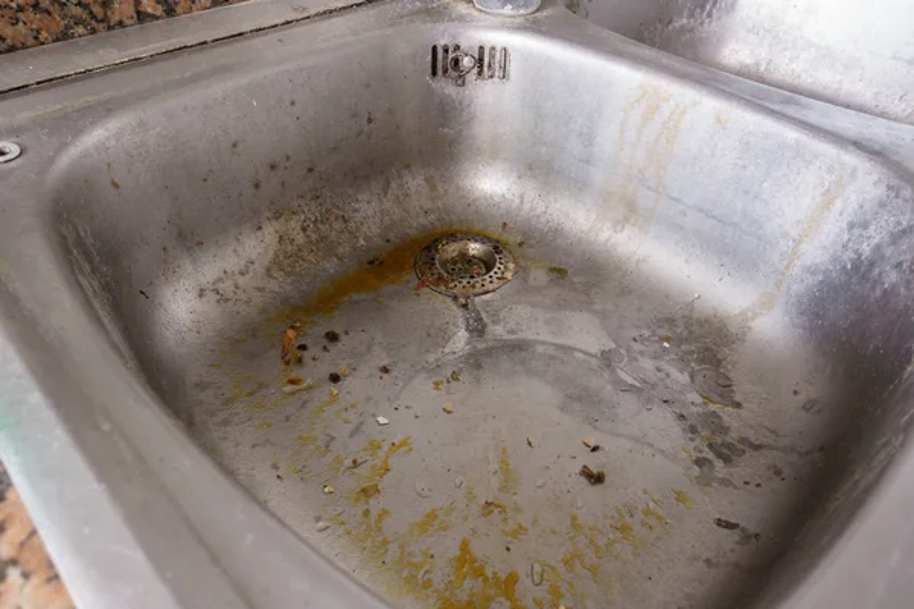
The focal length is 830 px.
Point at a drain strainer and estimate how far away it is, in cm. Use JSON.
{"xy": [465, 265], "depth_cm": 63.3}
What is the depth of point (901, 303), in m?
0.486
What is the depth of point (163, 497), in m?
0.337
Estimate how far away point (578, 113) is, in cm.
61.8
